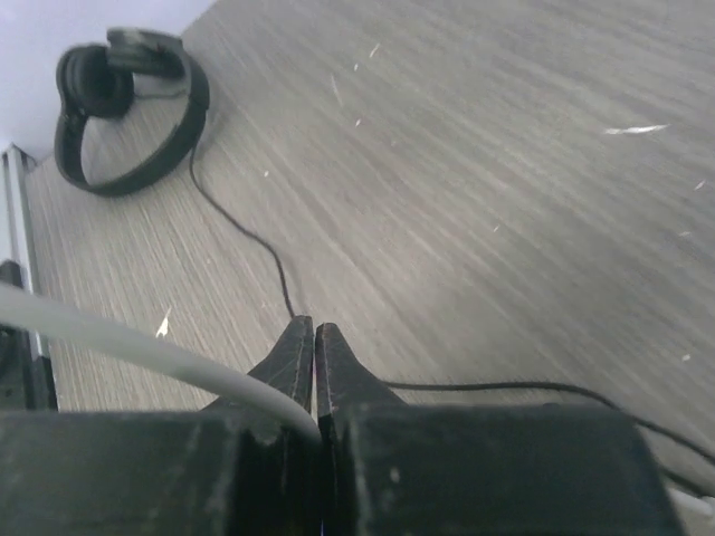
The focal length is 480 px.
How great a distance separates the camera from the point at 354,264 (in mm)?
275

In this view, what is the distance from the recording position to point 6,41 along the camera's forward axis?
0.492 metres

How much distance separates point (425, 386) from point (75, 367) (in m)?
0.258

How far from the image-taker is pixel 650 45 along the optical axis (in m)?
0.262

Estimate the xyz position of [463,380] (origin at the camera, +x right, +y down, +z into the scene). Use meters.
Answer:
(0.047, 0.051, 0.222)

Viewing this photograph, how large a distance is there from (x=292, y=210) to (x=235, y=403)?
0.800ft

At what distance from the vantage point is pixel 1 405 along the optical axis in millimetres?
330

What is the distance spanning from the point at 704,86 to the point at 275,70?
11.35 inches

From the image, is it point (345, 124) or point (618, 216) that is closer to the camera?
point (618, 216)

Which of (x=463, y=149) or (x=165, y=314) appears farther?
(x=165, y=314)

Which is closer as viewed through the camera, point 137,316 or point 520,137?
point 520,137

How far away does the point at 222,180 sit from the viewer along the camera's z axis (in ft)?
1.177

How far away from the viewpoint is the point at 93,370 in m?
0.324

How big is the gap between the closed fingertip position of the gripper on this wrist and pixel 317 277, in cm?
13.4

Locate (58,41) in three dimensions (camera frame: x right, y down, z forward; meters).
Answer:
(-0.335, -0.254, 0.517)

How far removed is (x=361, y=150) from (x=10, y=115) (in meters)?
0.480

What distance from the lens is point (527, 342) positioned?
0.219 m

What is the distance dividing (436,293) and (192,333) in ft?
0.517

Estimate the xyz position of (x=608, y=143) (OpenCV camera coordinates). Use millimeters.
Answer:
(123, -61, 247)

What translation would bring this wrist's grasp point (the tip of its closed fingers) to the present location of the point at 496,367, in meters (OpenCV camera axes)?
(0.075, 0.025, 0.071)

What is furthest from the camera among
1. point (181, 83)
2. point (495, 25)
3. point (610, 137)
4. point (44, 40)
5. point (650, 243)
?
point (44, 40)

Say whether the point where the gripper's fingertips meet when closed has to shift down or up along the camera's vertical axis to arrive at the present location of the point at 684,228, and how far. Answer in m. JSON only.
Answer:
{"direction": "up", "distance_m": 0.037}

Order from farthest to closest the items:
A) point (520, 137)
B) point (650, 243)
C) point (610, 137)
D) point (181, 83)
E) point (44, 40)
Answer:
point (44, 40) > point (181, 83) > point (520, 137) > point (610, 137) > point (650, 243)

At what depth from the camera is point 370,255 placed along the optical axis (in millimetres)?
274

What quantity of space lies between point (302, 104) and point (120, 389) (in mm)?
238

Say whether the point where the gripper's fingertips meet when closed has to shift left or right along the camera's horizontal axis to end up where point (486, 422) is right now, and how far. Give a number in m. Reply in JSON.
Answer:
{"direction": "right", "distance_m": 0.023}

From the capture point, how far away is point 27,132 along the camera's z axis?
558 millimetres
